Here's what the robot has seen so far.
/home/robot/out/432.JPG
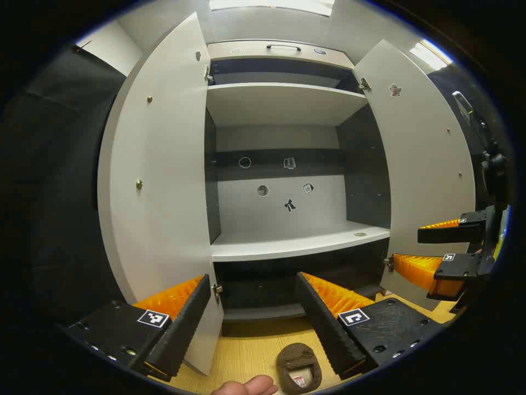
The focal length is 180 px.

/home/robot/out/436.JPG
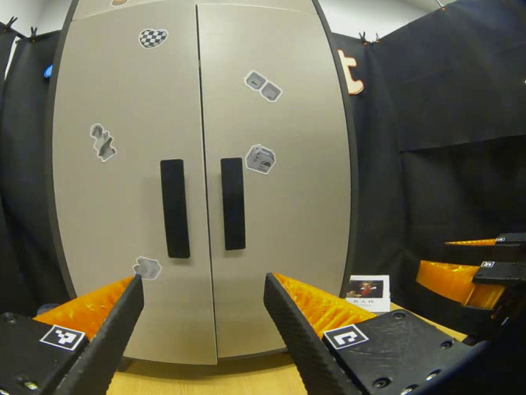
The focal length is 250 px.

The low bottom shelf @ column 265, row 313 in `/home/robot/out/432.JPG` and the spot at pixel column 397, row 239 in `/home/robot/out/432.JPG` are 0.391 metres apart.
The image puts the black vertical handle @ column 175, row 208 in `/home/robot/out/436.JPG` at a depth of 0.312 metres.
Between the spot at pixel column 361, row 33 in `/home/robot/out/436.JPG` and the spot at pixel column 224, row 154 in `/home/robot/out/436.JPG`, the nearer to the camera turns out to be the spot at pixel column 224, row 154 in `/home/robot/out/436.JPG`.
